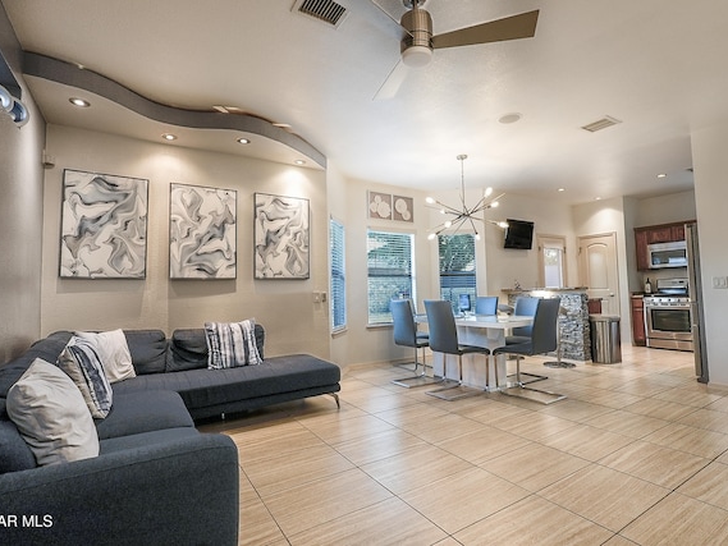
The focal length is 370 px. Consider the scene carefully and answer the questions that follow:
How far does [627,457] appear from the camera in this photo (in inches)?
96.2

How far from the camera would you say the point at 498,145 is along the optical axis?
4566 millimetres

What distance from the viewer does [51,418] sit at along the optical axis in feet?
4.79

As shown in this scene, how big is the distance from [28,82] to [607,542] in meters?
4.52

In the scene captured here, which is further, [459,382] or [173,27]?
[459,382]

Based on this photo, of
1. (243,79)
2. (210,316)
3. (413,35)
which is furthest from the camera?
(210,316)

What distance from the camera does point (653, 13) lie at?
2.33 metres

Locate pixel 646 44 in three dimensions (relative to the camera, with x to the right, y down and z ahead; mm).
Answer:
(2040, -1651, 2628)

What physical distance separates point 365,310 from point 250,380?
279 centimetres

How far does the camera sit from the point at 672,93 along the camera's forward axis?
132 inches

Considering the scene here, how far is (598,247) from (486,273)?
2871mm

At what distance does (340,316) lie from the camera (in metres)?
5.48

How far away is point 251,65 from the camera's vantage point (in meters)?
2.89

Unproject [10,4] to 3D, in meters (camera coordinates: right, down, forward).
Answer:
(-2.10, -1.60, 2.27)

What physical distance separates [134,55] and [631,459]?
4459 mm

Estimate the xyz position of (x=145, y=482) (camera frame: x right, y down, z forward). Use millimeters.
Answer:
(-701, 673, 1214)

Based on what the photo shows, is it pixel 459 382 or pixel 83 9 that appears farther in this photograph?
pixel 459 382

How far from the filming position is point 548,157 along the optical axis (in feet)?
16.6

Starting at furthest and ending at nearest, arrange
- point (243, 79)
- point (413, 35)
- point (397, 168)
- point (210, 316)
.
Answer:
point (397, 168) → point (210, 316) → point (243, 79) → point (413, 35)

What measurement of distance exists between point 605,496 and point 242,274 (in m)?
3.71

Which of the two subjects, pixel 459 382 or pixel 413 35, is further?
pixel 459 382

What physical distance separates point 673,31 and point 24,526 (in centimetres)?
415

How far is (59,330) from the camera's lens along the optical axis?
11.1 ft
